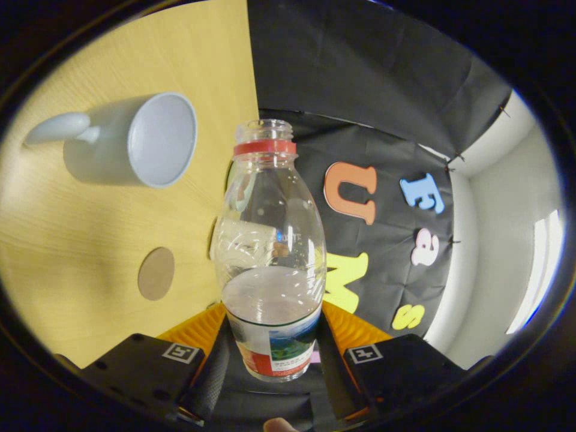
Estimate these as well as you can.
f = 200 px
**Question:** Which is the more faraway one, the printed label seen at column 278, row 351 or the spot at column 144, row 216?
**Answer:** The spot at column 144, row 216

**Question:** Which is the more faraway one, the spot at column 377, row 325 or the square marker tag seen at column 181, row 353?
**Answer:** The spot at column 377, row 325

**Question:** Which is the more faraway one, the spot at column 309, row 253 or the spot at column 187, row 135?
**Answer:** The spot at column 187, row 135

